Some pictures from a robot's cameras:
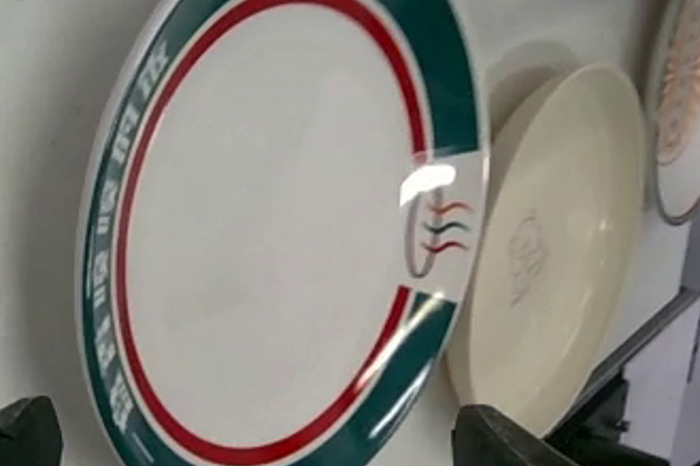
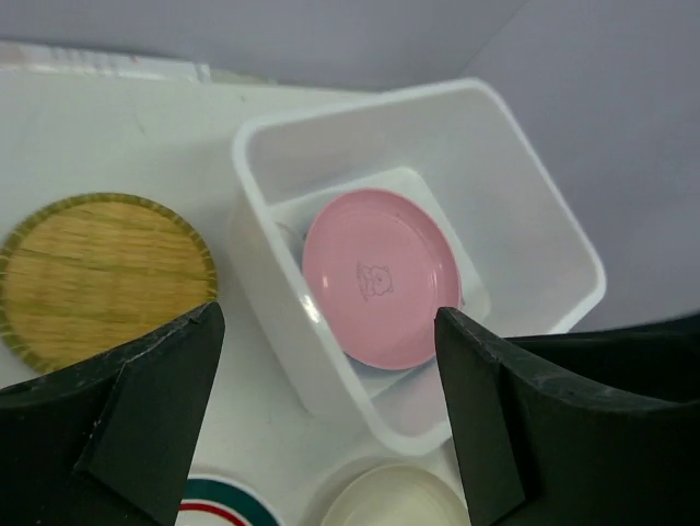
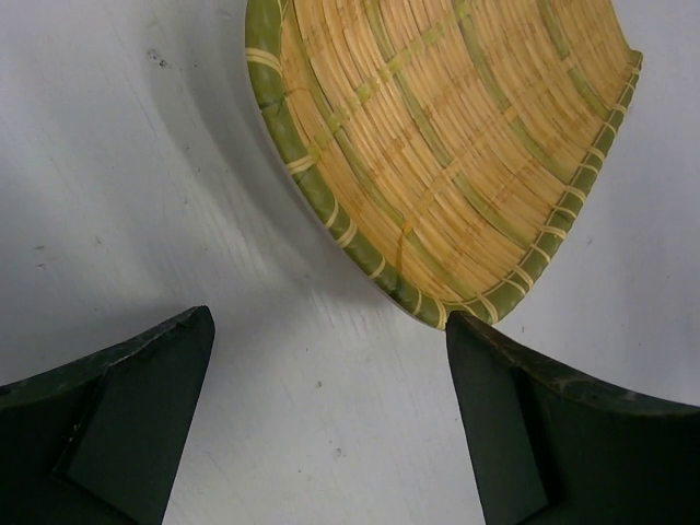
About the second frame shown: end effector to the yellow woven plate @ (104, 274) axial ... 15.5 cm.
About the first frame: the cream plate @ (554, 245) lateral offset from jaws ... Right 15.6 cm.
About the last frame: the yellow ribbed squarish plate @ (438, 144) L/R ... Right.
